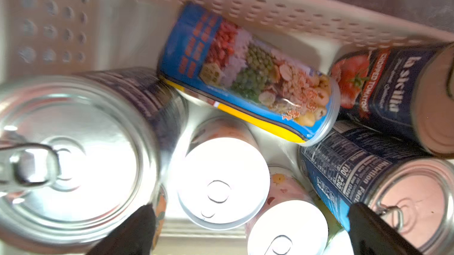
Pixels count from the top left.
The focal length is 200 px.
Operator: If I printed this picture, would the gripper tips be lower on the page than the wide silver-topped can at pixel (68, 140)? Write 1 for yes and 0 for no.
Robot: 1
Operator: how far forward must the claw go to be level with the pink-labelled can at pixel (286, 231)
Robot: 45mm
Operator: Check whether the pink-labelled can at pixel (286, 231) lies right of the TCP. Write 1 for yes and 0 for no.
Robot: 1
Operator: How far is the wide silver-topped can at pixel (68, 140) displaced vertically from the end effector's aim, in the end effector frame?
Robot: Up: 29mm
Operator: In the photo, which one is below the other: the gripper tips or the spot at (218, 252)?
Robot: The spot at (218, 252)
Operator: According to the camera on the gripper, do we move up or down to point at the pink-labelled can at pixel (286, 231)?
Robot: Down
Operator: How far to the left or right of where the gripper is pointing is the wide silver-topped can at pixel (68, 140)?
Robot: Left: 86mm
